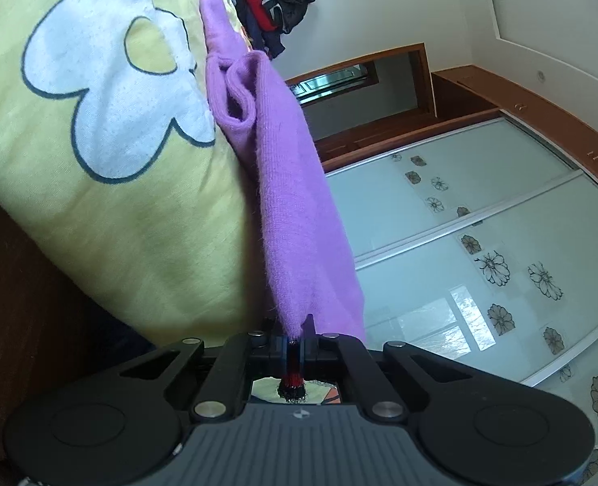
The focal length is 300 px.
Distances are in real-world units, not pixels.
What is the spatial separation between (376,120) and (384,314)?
2558 mm

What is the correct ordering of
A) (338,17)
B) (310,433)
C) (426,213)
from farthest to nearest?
1. (338,17)
2. (426,213)
3. (310,433)

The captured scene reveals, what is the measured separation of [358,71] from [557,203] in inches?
105.45

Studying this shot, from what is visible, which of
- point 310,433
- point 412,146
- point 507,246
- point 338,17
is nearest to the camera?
point 310,433

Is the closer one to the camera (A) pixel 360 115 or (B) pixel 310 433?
(B) pixel 310 433

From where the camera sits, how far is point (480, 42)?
6.795ft

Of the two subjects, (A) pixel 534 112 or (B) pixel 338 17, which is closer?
(A) pixel 534 112

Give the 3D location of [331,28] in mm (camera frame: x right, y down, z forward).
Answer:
(281, -1869, 2150)

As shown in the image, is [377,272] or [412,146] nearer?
[377,272]

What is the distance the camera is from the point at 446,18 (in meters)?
2.070

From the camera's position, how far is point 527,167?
132.5cm

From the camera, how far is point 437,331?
3.246ft

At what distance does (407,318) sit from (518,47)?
8.138 ft

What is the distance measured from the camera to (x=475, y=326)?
0.936 m

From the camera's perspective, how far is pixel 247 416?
0.058 meters

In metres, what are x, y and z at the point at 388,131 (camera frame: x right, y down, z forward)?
(0.883, -1.111, 2.773)

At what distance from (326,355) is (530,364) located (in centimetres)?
109.4

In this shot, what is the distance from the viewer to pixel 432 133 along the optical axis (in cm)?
180.2

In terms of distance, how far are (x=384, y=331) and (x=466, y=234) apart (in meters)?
0.584

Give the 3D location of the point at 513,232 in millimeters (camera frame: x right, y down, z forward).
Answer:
(956, -56, 1108)

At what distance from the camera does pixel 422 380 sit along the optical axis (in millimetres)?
68

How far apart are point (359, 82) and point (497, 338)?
3159mm

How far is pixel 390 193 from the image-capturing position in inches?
62.14
